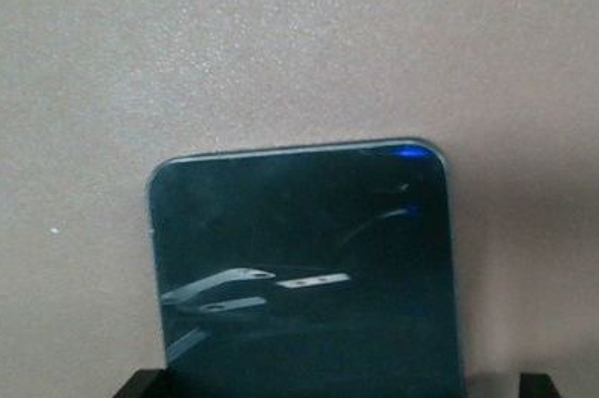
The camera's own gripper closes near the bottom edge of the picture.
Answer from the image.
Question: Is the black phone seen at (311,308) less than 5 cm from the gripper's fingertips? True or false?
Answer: true

